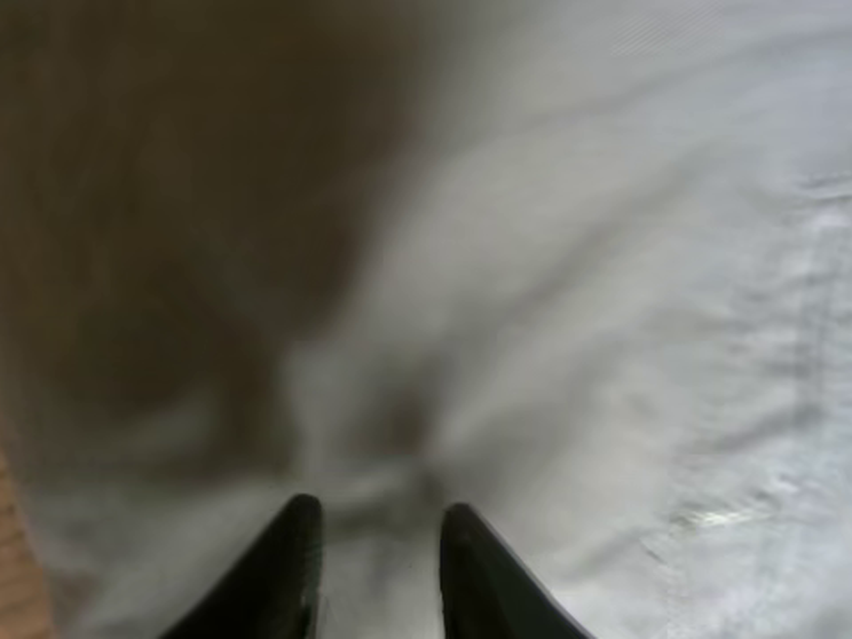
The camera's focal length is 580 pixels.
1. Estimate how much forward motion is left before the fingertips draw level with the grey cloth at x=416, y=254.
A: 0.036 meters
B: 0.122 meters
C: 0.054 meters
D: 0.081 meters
A
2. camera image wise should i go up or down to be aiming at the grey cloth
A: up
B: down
A
